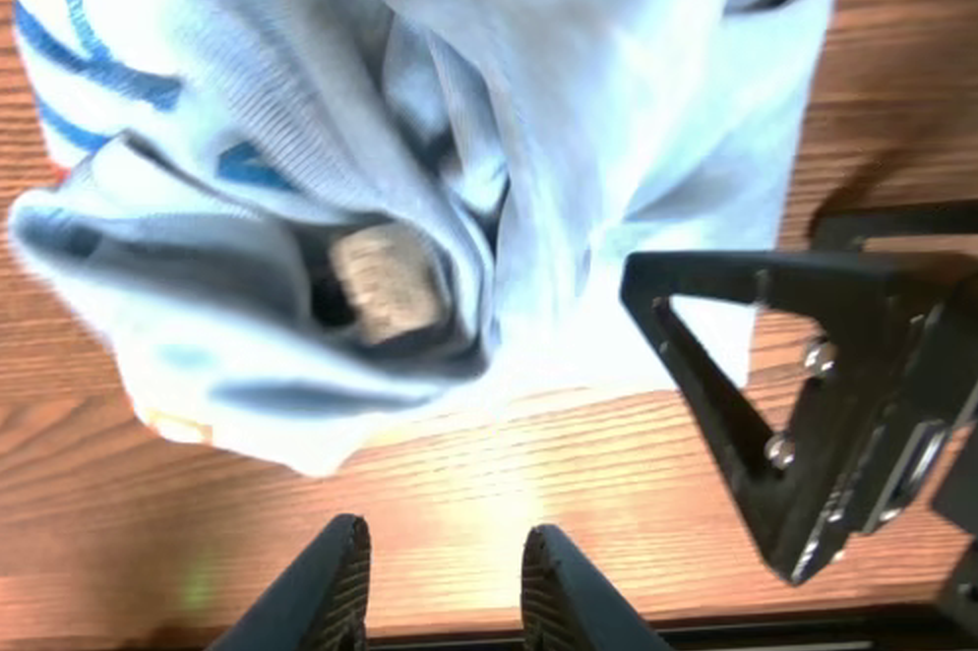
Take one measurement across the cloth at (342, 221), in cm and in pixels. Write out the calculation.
Real span ~ 24.9 cm
Endpoints: (10, 221), (778, 221)
Span in the image = 778 - 10 = 768 px
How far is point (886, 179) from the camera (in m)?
0.207
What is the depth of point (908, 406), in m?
0.098
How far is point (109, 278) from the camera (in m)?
0.201
